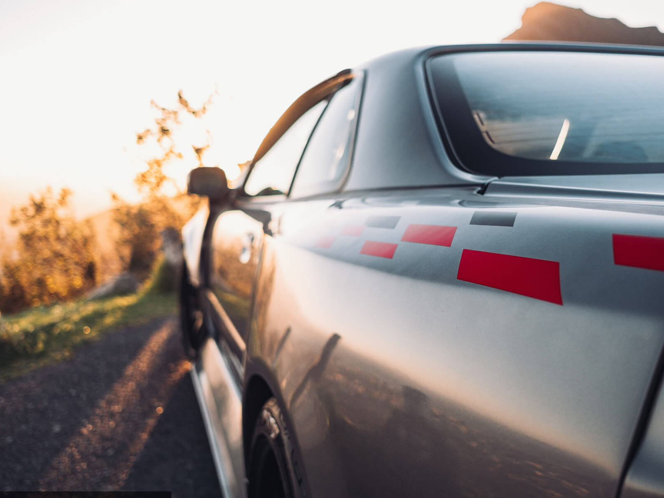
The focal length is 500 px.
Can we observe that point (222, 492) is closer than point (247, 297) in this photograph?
No

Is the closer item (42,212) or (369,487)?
(369,487)

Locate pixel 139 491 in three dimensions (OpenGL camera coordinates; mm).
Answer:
(-999, -1258, -2607)

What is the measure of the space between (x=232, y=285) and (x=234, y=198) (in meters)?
0.83

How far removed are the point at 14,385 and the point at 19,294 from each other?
3434 cm

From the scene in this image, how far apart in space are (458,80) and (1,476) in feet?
10.2

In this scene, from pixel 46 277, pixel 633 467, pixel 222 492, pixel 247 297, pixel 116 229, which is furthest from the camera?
pixel 46 277

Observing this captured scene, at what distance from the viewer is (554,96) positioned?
1.34 metres

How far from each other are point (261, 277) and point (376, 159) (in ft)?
1.94

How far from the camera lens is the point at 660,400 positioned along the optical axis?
1.63ft

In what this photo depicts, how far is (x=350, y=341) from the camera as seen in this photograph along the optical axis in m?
1.01

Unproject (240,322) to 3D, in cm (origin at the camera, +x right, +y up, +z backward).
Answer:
(-39, -32, -216)

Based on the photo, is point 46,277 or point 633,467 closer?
point 633,467

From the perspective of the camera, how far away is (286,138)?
250cm

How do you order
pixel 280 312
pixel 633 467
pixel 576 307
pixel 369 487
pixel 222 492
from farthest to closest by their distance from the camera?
pixel 222 492 > pixel 280 312 > pixel 369 487 > pixel 576 307 > pixel 633 467

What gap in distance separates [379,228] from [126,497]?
2248 millimetres

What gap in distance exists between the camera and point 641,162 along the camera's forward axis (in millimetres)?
1039

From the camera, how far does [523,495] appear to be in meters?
0.61

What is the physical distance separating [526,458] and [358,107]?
127cm

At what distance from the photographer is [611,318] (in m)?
0.56

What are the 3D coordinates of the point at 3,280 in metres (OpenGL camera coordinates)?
(-21.27, -2.02, -32.72)

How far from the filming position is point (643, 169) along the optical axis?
100 centimetres

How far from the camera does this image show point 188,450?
3.06 metres
